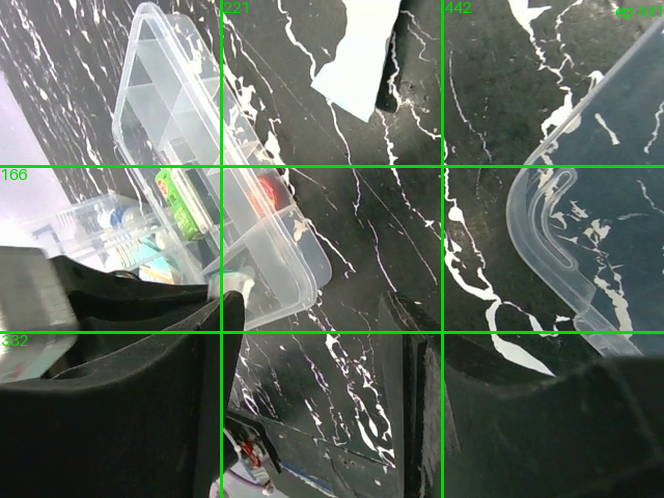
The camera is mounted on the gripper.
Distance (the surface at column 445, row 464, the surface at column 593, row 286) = 11 cm
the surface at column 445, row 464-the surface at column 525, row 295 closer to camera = the surface at column 445, row 464
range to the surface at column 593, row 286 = 15 cm
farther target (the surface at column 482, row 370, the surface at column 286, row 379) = the surface at column 286, row 379
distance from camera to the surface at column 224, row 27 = 23 cm
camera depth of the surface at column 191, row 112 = 24 cm
